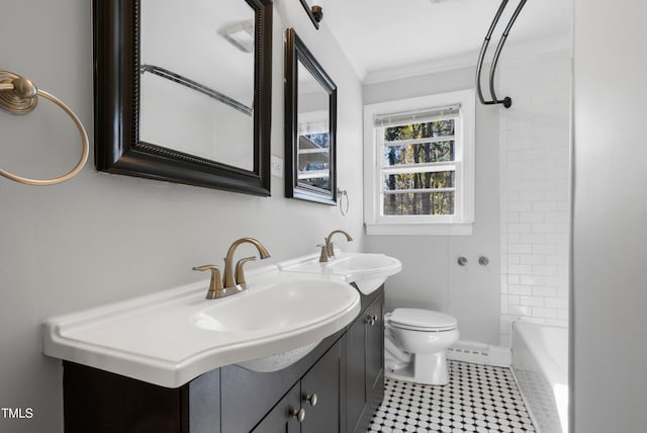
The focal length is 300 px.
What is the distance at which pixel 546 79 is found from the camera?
2316mm

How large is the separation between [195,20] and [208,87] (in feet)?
0.68

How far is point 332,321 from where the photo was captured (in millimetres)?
671

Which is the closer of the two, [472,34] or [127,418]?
[127,418]

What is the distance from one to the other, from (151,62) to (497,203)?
2.49 metres

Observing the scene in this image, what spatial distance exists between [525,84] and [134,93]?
2687 mm

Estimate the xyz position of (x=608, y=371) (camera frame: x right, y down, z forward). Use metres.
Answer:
(0.66, 0.36, 0.70)

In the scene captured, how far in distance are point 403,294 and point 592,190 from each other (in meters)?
2.08

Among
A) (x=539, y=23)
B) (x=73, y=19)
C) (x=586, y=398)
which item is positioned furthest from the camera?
(x=539, y=23)

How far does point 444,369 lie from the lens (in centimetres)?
218

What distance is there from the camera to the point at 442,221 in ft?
8.58

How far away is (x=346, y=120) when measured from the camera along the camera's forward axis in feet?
8.03

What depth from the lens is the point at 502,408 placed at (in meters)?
1.88

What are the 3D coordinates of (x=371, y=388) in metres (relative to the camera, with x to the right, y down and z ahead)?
(0.26, 0.94, 1.67)

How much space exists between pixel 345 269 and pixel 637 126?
3.84 feet

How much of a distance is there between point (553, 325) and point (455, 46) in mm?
2258

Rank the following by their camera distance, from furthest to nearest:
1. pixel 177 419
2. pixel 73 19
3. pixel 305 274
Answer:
pixel 305 274
pixel 73 19
pixel 177 419

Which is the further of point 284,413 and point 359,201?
point 359,201

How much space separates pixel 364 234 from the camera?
112 inches

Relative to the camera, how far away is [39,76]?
62 cm

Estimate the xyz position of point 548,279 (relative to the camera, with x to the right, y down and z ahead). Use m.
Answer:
(1.70, 0.48, 2.31)

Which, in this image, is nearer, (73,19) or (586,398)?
(73,19)

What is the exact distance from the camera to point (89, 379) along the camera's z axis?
0.61 meters
